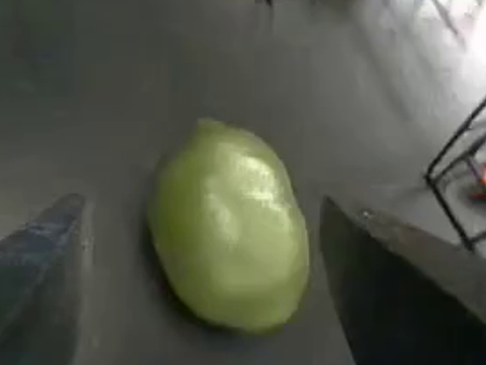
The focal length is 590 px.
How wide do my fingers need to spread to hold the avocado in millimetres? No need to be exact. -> 54
